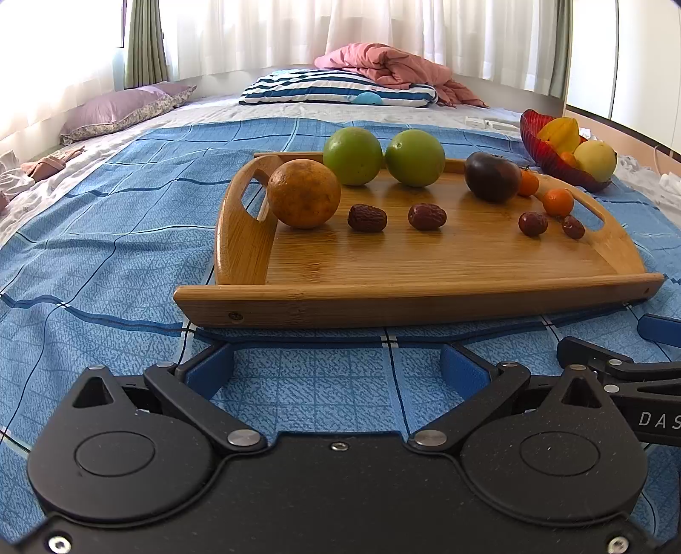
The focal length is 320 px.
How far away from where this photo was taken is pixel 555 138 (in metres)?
0.445

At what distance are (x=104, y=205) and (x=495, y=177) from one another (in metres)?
0.428

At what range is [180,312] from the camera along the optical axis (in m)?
0.166

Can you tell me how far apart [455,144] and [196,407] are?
556 mm

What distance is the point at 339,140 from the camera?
28.0 centimetres

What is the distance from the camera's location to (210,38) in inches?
48.23

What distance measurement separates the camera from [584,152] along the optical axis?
401mm

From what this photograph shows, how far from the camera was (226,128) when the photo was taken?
52.9 cm

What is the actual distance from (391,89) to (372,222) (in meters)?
0.942

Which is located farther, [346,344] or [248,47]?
[248,47]

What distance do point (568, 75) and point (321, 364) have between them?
1956 mm

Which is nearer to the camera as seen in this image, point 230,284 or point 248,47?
point 230,284

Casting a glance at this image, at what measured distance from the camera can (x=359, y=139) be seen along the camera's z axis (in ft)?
0.916

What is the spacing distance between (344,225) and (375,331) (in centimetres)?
10.6

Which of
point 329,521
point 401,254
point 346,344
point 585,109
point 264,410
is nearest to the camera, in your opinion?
point 329,521

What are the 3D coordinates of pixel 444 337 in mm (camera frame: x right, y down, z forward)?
(56, 36, 161)

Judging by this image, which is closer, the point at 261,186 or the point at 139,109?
the point at 261,186

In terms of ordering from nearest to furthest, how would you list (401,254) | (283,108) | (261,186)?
1. (401,254)
2. (261,186)
3. (283,108)

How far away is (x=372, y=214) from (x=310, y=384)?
13.4cm

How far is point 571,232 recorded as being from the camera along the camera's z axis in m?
0.246

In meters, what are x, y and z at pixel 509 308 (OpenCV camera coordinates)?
(0.099, 0.023, 0.165)

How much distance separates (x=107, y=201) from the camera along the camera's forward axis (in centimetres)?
29.9

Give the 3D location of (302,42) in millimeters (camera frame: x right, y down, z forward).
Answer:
(-182, -1124, 1280)
